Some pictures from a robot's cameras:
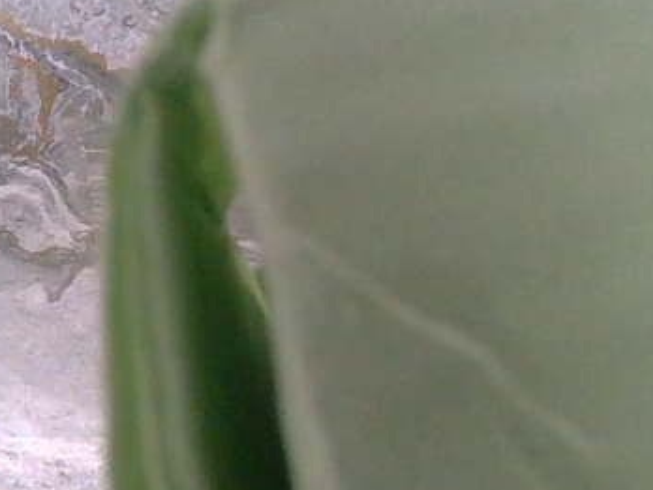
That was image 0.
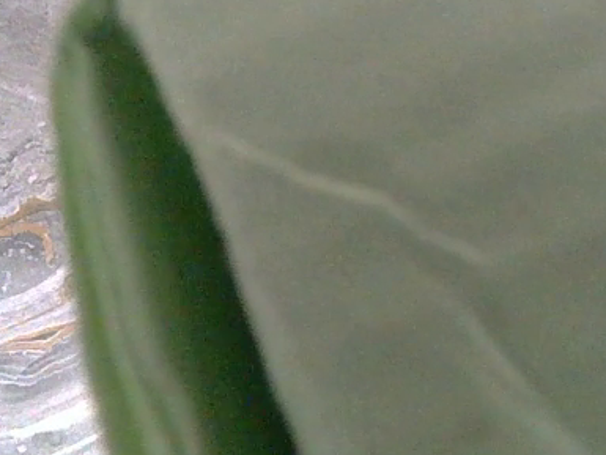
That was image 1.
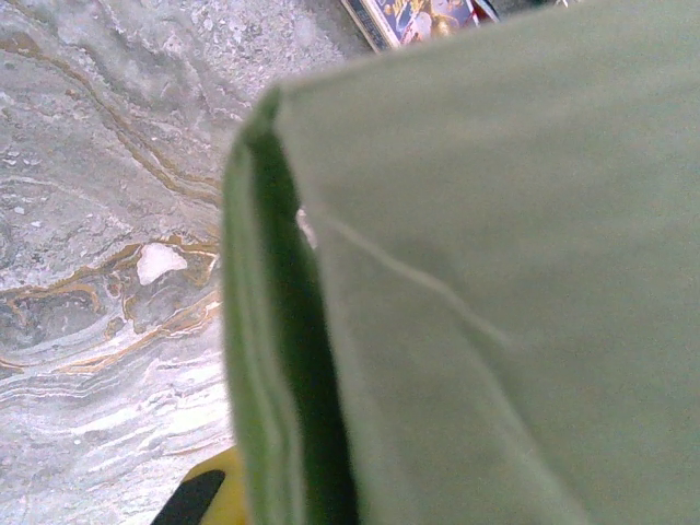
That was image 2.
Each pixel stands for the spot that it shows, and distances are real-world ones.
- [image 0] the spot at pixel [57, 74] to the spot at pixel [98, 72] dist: 10 mm.
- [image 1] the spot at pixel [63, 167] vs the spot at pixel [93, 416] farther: The spot at pixel [93, 416].
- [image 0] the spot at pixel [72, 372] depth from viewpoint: 209 mm.
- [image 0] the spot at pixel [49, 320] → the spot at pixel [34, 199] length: 34 mm.
